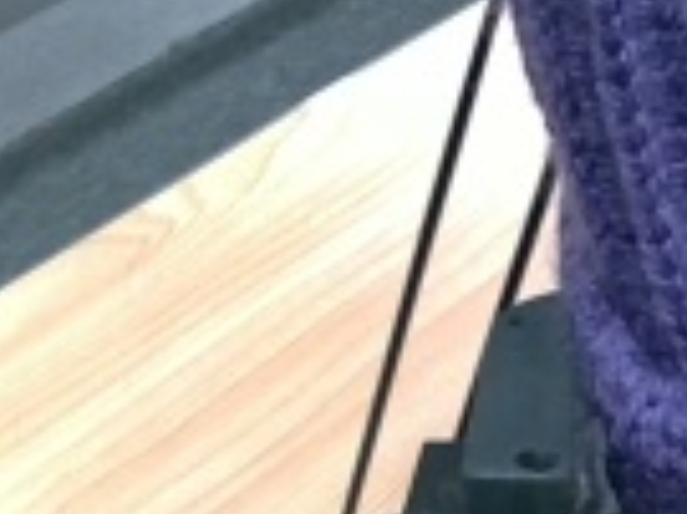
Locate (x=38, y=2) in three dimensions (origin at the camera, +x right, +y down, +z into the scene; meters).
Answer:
(-0.383, -0.329, 1.574)

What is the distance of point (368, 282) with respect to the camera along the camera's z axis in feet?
1.33

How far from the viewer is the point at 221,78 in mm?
1420

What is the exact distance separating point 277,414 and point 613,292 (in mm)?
308

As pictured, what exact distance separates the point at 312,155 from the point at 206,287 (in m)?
0.07

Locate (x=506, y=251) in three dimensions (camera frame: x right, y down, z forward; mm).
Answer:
(59, -2, 399)

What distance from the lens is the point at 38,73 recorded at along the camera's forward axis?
148.0cm

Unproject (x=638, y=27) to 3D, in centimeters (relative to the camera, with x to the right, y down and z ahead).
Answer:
(1.8, -1.4, 6.6)

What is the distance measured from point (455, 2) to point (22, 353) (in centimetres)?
110.8

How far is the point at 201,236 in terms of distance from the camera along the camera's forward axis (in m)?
0.44

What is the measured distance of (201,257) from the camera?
1.413 feet

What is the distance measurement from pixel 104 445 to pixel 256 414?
51mm

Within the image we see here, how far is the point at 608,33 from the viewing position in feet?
0.22

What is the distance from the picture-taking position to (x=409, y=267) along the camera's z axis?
40.2 cm

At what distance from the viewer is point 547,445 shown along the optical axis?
0.07m

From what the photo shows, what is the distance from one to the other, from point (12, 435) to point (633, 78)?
36.0 cm

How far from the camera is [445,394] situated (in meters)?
0.37
